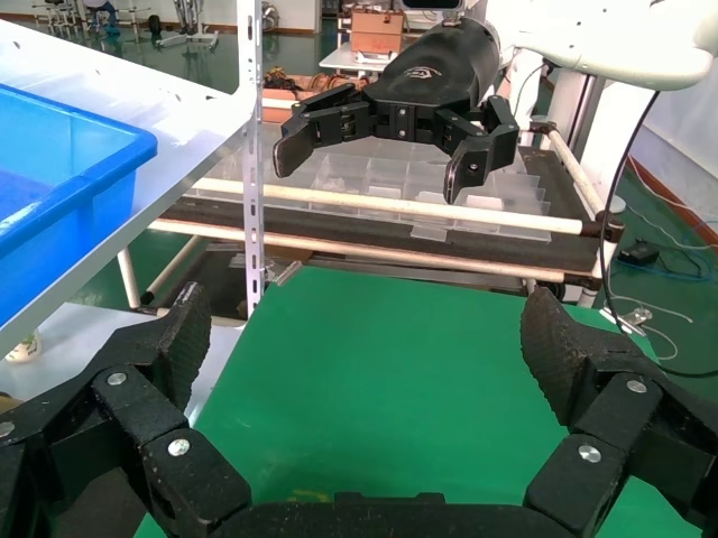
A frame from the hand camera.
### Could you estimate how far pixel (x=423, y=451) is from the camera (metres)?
0.549 m

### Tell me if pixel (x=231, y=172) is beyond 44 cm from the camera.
yes

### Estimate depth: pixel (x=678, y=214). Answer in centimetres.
302.3 cm

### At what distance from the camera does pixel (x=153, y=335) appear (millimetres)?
123 mm

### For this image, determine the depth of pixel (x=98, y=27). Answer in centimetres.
459.6 cm

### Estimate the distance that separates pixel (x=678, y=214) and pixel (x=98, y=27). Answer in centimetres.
512.6 cm

